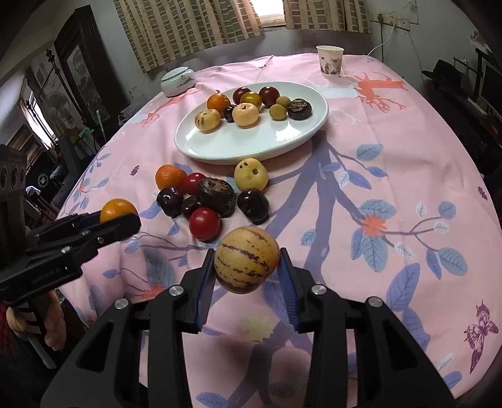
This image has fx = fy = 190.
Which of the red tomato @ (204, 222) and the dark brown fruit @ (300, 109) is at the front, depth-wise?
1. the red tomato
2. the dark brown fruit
1
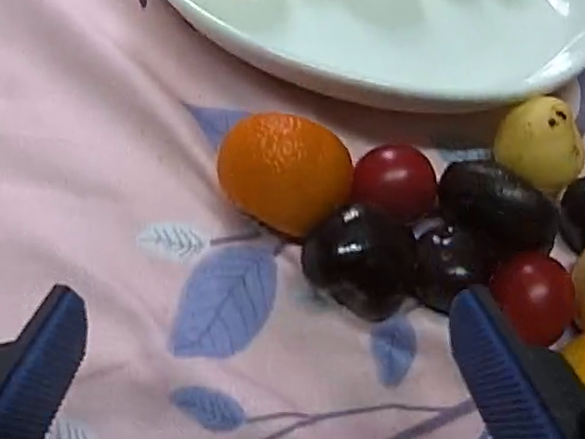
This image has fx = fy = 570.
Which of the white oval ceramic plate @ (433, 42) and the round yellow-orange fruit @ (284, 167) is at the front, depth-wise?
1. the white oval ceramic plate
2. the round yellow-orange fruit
2
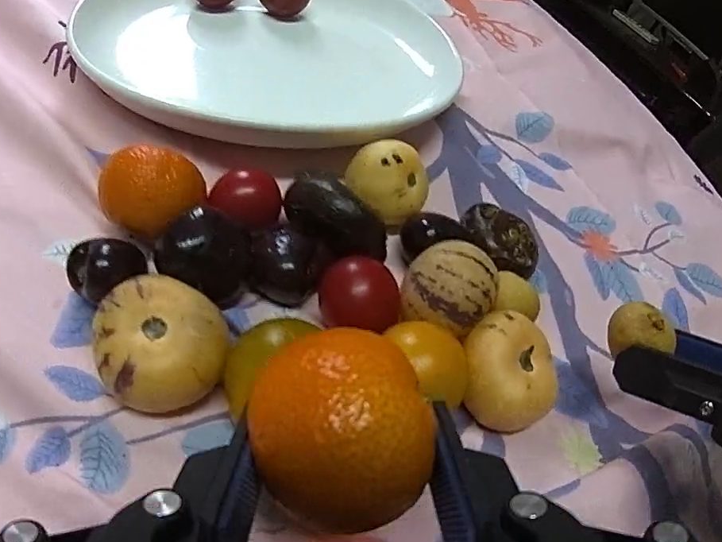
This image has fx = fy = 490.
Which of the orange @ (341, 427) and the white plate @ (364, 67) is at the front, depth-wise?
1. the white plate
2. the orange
2
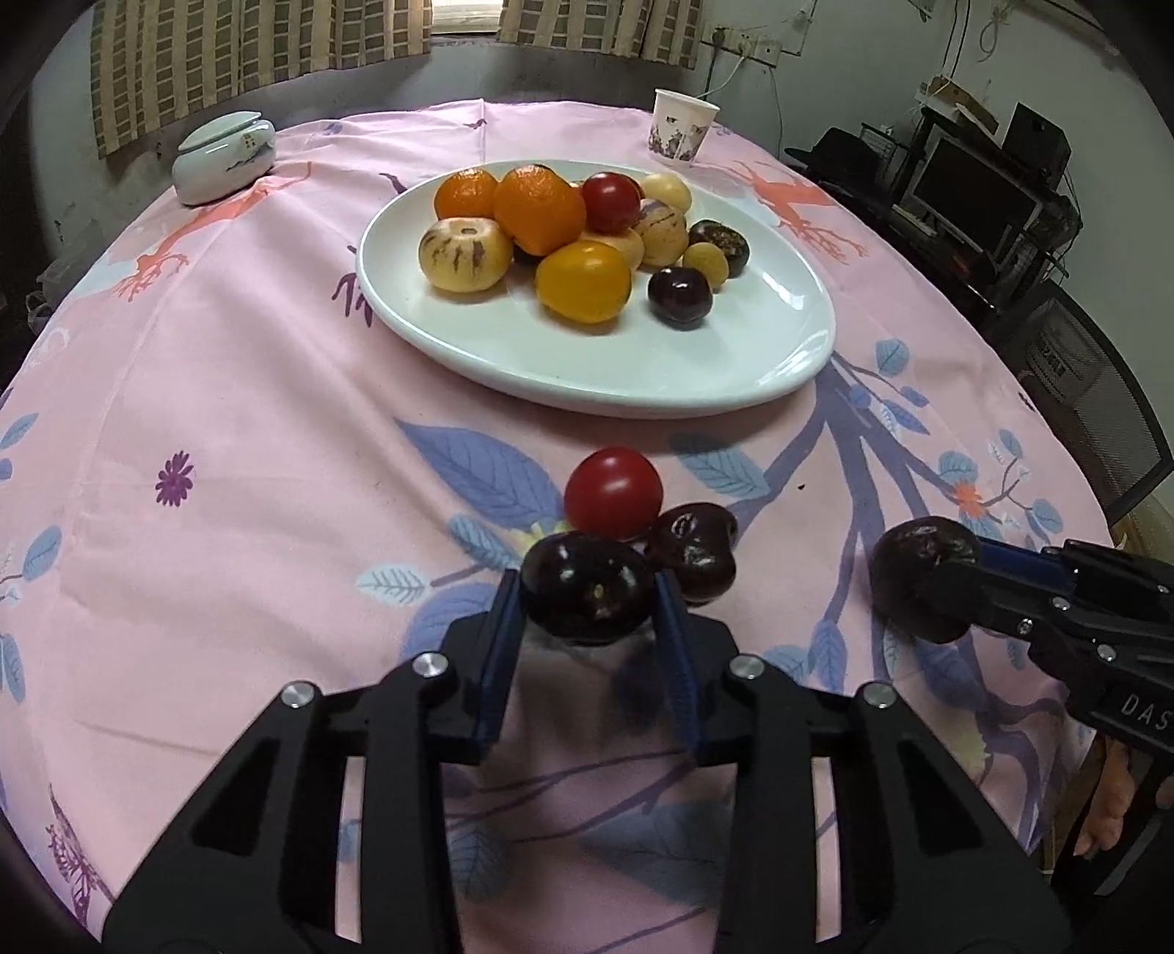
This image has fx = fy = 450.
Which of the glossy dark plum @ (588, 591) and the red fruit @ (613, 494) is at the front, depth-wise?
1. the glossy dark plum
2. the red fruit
1
